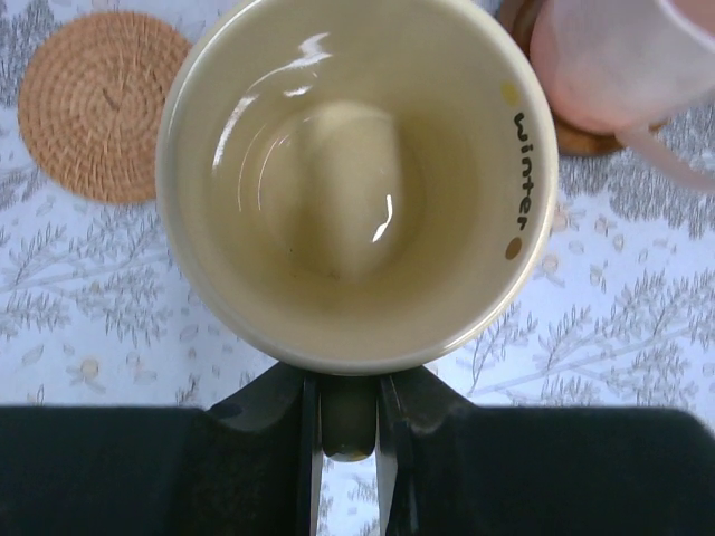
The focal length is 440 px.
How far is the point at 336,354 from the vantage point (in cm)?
9.0

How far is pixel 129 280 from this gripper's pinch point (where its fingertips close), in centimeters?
13.9

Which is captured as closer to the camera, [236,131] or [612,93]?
[236,131]

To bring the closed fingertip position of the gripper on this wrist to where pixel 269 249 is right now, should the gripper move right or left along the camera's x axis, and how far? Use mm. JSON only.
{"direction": "left", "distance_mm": 22}

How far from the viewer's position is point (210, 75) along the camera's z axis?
0.087 meters

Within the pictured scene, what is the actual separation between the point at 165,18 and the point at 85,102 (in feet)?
0.201

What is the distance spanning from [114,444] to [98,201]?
22.6 centimetres

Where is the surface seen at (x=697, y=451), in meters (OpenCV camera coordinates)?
(0.025, 0.013, 0.032)

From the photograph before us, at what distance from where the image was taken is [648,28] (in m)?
0.149

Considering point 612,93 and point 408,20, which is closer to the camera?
point 408,20

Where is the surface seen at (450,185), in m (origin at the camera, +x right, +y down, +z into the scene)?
(0.025, -0.024, 0.119)

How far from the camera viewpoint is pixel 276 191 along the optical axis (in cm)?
12.4

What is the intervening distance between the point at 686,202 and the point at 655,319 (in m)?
0.068

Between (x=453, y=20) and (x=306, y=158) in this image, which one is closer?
(x=453, y=20)

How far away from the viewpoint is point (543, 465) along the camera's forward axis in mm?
31

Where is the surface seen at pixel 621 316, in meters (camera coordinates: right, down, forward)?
(0.143, 0.023, 0.236)

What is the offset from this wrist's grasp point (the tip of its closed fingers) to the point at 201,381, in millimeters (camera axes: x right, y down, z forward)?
(-79, 37, 75)

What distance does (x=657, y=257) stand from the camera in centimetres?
23.8

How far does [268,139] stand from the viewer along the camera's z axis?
0.117m

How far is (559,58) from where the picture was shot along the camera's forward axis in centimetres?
19.6

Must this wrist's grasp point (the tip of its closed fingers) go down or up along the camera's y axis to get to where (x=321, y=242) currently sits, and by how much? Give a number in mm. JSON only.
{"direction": "up", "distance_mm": 28}

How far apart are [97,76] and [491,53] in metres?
0.216

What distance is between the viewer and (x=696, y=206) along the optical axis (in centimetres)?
24.0

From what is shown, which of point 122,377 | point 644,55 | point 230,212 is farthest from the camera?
point 122,377

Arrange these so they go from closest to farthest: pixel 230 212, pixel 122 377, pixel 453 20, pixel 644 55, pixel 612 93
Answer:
pixel 453 20
pixel 230 212
pixel 644 55
pixel 612 93
pixel 122 377

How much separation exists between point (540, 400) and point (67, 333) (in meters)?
0.251
